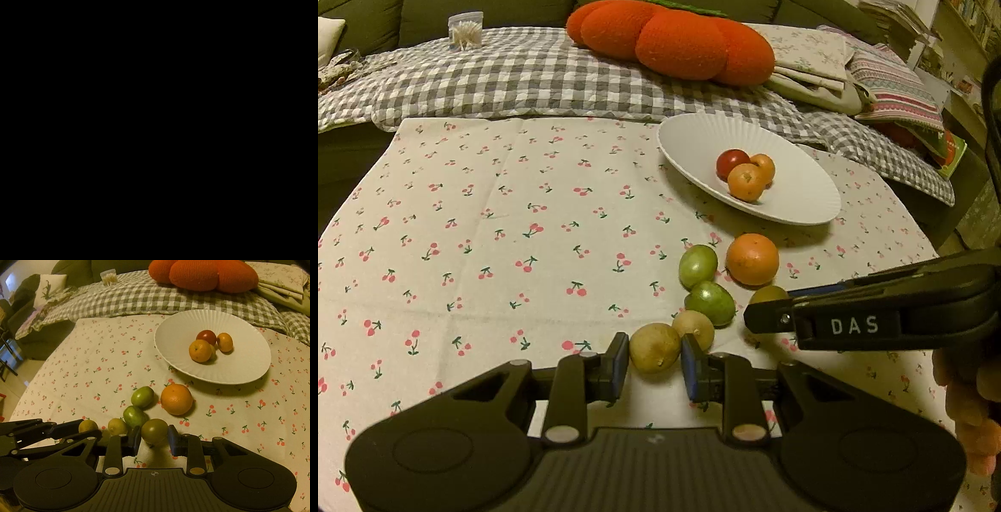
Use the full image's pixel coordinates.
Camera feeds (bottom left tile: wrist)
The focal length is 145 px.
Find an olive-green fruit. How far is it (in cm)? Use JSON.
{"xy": [154, 430], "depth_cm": 13.5}
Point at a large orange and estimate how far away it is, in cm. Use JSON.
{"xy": [176, 399], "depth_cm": 17.6}
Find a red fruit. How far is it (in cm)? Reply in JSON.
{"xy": [206, 336], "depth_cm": 22.9}
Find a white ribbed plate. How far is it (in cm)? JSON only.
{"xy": [249, 368], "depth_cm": 18.8}
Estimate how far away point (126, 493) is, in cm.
4.4
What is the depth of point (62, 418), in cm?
22.1
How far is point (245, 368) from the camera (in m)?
0.194
